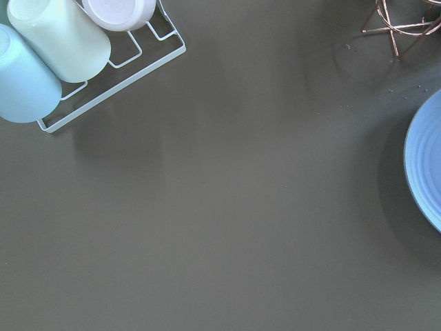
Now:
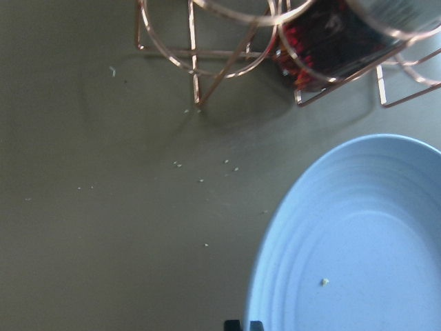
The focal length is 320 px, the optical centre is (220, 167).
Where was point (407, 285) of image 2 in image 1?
out of view
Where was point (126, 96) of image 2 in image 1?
[357, 58]
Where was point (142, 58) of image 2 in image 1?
[362, 37]
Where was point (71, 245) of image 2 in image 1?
[341, 135]
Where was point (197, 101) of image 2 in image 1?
[397, 54]
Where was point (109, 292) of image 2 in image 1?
[363, 158]
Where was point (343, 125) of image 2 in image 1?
out of view
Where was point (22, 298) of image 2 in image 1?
[323, 160]
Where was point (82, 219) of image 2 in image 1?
[345, 122]
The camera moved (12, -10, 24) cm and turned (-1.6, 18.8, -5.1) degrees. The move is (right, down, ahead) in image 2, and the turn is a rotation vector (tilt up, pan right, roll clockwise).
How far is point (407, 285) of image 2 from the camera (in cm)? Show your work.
In image 1: out of view, so can't triangulate
Estimated depth ≈ 21.6 cm
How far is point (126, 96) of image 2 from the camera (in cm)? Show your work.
In image 1: (357, 58)
Lens distortion: small
With the camera's turn undone = (357, 58) rotated by (1.6, -18.8, 5.1) degrees = (254, 65)
Shift in x = 254 − 126 = 128 px
Pixels from centre = 254 − 220 = 34 px
Depth = (focal length × move right − pixels from centre × move ahead) ÷ shift = (320 × 12 − 34 × 24) ÷ 128 = (3840 − 816) ÷ 128 = 3024 ÷ 128 = 23.6 cm
